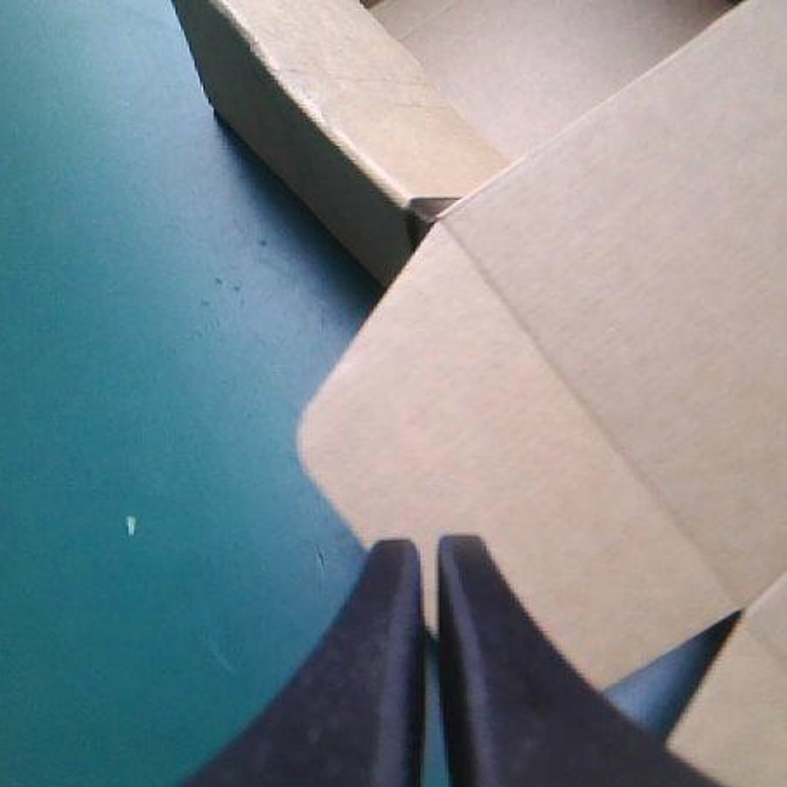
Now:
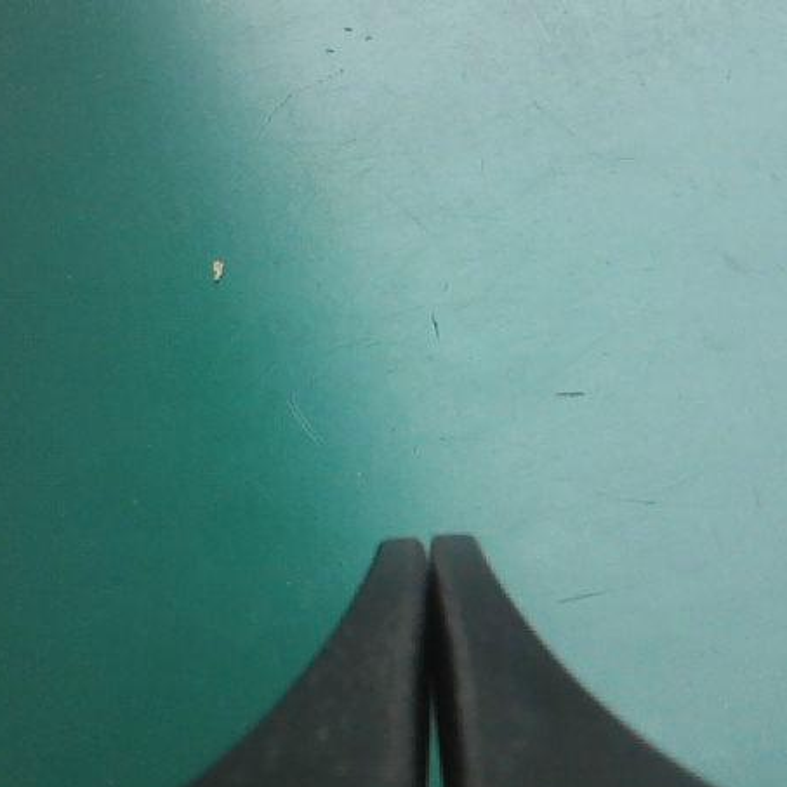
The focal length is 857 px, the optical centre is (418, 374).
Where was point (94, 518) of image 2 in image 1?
[57, 772]
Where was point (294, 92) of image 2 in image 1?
[176, 346]
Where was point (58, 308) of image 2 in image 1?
out of view
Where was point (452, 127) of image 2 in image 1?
[315, 371]
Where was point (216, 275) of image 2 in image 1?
[130, 532]
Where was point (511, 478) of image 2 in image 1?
hidden
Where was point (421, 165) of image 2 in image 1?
[292, 410]
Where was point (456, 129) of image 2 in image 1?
[318, 373]
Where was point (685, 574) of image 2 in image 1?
hidden
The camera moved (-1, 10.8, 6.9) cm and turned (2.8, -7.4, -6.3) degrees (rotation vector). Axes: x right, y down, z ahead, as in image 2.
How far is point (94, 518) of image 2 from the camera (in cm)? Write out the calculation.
Match in image 1: (57, 772)
Lens distortion: small
Corrected for the turn = (57, 772) rotated by (-2.8, 7.4, 6.3) degrees = (133, 768)
Shift in y = 768 − 518 = 250 px
Pixels from centre = 768 − 374 = 394 px
Depth = (focal length × move down − pixels from centre × move ahead) / shift = (857 × 10.8 − 394 × 6.9) / 250 = (9255.6 − 2718.6) / 250 = 6537 / 250 = 26.1 cm
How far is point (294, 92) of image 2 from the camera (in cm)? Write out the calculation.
Match in image 1: (176, 346)
Lens distortion: small
Corrected for the turn = (176, 346) rotated by (-2.8, 7.4, 6.3) degrees = (294, 368)
Shift in y = 368 − 92 = 276 px
Pixels from centre = 368 − 374 = -6 px
Depth = (focal length × move down − pixels from centre × move ahead) / shift = (857 × 10.8 − (-6) × 6.9) / 276 = (9255.6 − (-41.4)) / 276 = 9297 / 276 = 33.7 cm
